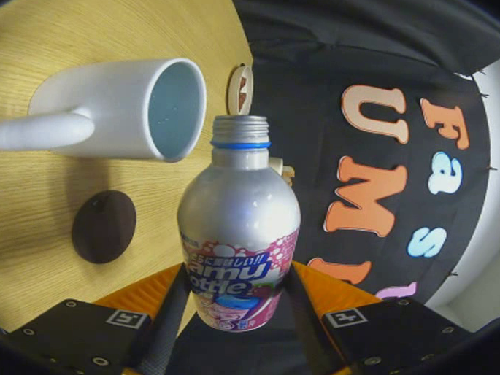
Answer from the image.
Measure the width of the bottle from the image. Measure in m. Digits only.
0.060
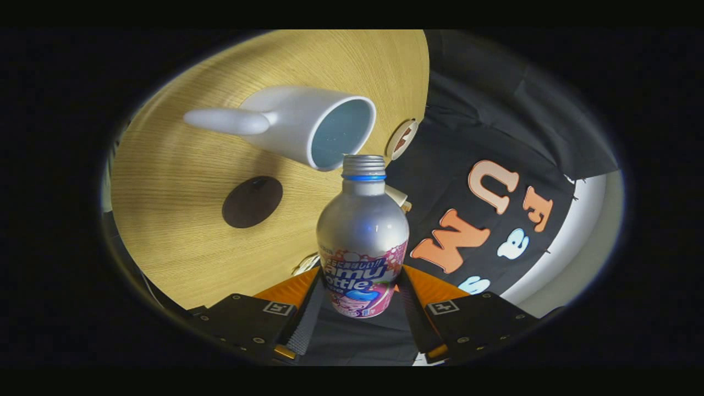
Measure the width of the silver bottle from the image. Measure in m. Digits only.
0.060
